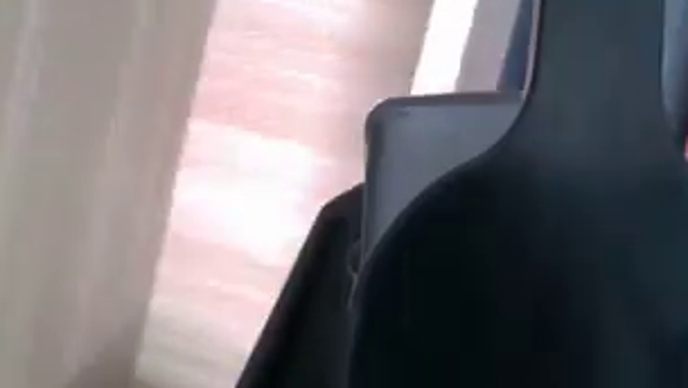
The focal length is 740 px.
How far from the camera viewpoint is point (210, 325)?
0.660 metres

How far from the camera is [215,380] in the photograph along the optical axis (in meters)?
0.655

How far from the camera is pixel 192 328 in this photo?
26.16 inches

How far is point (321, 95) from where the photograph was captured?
620 millimetres

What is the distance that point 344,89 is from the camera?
61.5 cm

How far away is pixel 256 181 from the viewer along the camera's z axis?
64.1cm

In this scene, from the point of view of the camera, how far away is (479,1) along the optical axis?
0.486 meters

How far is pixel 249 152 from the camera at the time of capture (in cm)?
64.1

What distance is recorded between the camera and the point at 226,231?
25.64 inches
